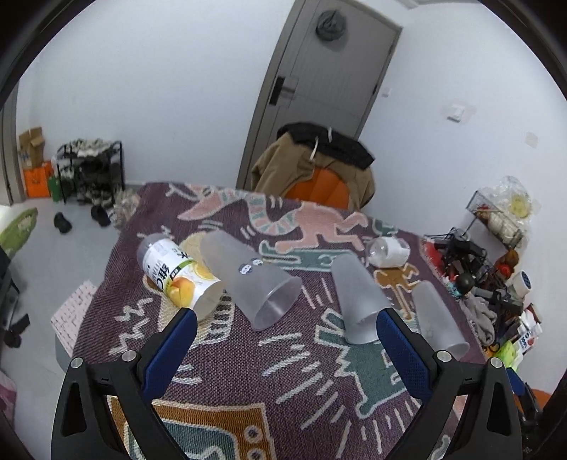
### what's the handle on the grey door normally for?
It's used to open and close the door.

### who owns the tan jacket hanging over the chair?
Can't tell who owns the jacket from a photo.

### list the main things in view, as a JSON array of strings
["patterned cloth", "grey translucent cup-shaped containers", "white container with colourful print", "grey door", "chair", "tan jacket", "shoes", "black rack", "gripper fingers"]

### Nearer to camera: pixel <301, 80>, or the patterned rug at <248, 382>? Reply in plain English.
Between pixel <301, 80> and the patterned rug at <248, 382>, the one more in the foreground is the patterned rug at <248, 382>.

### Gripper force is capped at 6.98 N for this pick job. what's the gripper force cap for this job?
The gripper force cap is 6.98 N.

